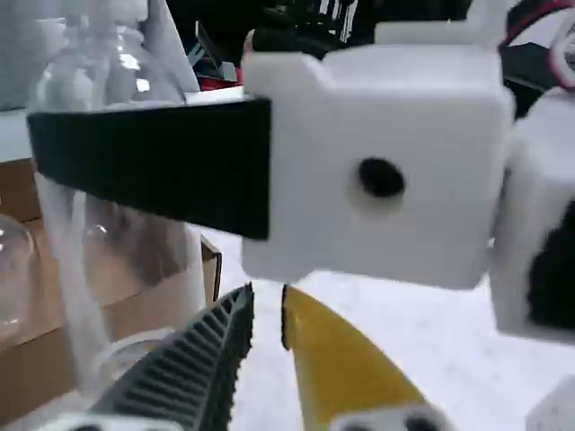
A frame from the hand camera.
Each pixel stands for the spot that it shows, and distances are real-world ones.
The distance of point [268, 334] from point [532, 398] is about 17 cm.
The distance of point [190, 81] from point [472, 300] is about 41 cm.
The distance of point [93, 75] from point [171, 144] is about 5 cm.
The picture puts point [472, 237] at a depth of 6 cm.
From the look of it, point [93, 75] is 11 cm from the camera.
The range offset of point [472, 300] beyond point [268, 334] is 7 cm.
